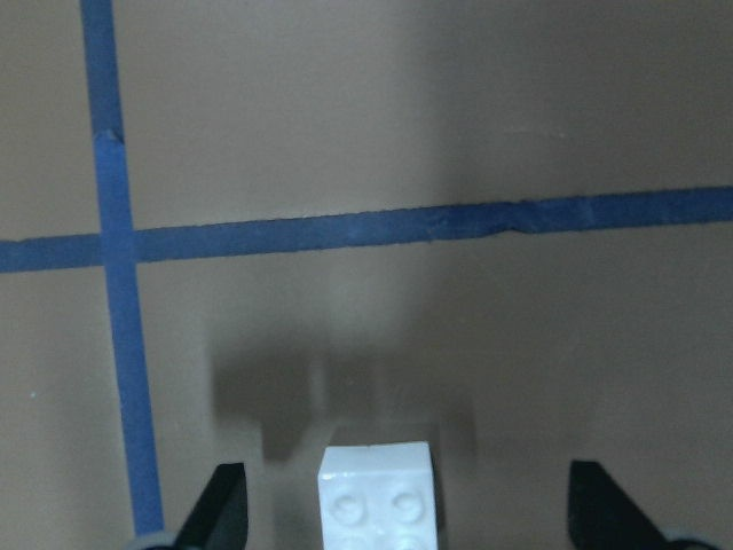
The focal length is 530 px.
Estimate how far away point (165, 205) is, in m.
0.168
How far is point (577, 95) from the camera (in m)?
0.159
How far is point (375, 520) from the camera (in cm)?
14.8
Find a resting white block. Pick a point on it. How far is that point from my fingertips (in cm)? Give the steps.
Where the fingertips would meet: at (410, 467), depth ≈ 16.0 cm
Resting white block: at (375, 487), depth ≈ 14.7 cm
Ahead = object depth - fingertip depth = 14.7 - 16.0 = -1.3 cm
Right of the fingertips ≈ -1.1 cm
Down from the fingertips ≈ 0.1 cm
Total distance = √(ahead² + right² + down²) = √((-1.3)² + (-1.1)² + 0.1²) = 1.7 cm
